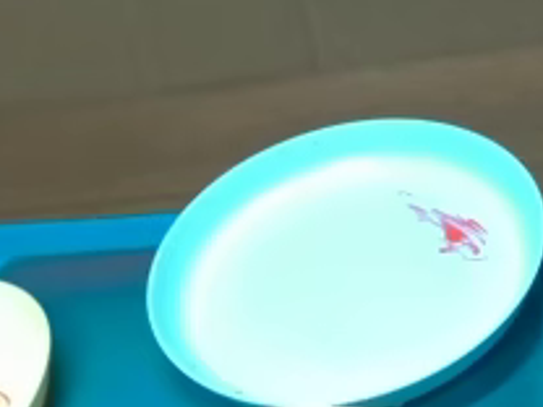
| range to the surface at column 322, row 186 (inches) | 18.3 |
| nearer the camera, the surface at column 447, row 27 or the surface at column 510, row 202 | surface at column 510, row 202 |
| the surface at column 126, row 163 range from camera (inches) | 23.5 |
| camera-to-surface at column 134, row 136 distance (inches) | 24.9 |
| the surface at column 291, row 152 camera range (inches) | 18.5 |
